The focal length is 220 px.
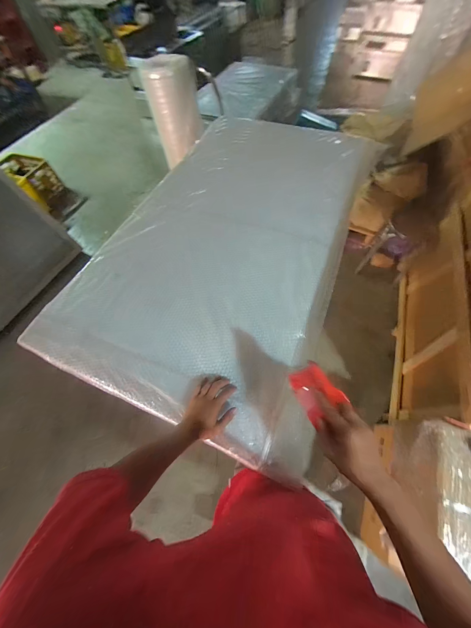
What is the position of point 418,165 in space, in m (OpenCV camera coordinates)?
(1.272, -1.034, 1.521)

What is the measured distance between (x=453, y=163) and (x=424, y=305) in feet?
3.85

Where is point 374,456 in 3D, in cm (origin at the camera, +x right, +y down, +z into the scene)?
(22.7, 23.3, 35.7)

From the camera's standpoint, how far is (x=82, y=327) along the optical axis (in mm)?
706

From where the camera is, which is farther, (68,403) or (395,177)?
(395,177)

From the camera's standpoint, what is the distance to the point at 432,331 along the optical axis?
1207mm

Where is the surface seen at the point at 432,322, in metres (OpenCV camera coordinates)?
(1.109, 0.050, 1.227)

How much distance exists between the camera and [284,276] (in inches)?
28.83

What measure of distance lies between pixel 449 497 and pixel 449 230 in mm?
1345

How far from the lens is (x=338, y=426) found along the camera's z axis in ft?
1.29

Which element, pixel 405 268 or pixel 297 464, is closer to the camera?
pixel 297 464

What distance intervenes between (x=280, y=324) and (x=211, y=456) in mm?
1024

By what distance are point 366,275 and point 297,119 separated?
1599 mm

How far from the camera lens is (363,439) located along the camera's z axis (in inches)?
14.41

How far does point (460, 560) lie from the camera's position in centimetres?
65.4

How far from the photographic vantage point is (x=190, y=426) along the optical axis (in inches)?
19.51

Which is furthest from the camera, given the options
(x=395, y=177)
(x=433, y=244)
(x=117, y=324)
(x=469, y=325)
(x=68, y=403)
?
(x=395, y=177)

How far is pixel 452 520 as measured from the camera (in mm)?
697

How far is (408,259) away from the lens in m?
1.68

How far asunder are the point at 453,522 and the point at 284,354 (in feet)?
2.56

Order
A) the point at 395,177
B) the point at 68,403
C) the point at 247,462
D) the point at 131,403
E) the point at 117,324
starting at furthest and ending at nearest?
the point at 395,177 > the point at 68,403 > the point at 117,324 > the point at 131,403 > the point at 247,462

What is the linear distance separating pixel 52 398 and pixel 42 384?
8.7 centimetres
